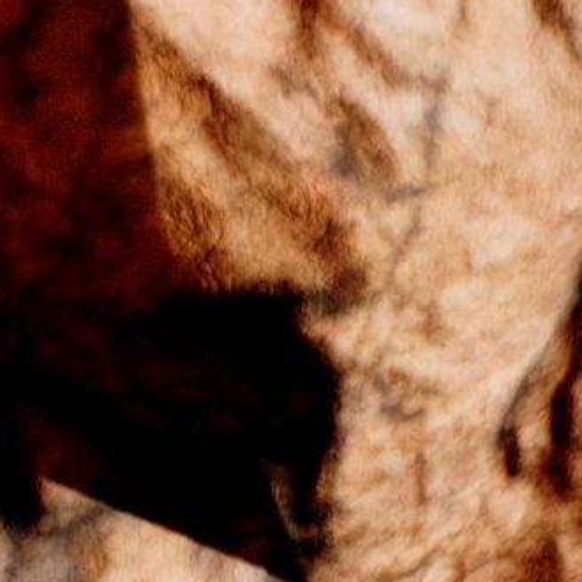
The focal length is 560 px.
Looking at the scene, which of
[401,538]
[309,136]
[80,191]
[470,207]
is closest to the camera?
[80,191]

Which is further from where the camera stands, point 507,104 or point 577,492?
point 577,492

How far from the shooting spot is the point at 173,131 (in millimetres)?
1781

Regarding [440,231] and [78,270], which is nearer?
[78,270]

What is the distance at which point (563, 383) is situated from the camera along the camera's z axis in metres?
3.28

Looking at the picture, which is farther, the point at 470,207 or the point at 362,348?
the point at 470,207

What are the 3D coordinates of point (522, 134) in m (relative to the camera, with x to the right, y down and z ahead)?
(0.91, -0.61, 2.58)

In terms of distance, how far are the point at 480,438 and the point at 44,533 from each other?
6.96ft

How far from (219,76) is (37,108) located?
0.59 metres

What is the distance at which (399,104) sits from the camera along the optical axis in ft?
7.40

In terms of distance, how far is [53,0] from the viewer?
1787 mm

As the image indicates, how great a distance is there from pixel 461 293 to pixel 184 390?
1266 millimetres

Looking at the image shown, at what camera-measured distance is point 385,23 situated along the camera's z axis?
2.25 metres

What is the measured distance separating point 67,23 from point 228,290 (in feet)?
3.16

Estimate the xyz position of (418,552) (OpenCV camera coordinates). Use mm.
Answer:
(652, 1370, 2924)

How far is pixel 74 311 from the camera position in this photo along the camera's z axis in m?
1.98

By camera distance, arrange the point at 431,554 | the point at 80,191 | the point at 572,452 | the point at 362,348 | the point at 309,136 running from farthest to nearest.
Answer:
1. the point at 572,452
2. the point at 431,554
3. the point at 362,348
4. the point at 309,136
5. the point at 80,191

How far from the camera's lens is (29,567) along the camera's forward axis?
1.87m

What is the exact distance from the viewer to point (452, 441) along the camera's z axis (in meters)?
2.80

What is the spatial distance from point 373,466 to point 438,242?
38.9 inches

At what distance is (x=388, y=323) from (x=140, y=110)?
4.10 ft

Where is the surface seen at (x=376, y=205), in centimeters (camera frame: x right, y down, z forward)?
(29, -30, 219)

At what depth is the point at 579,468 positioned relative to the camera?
358 centimetres
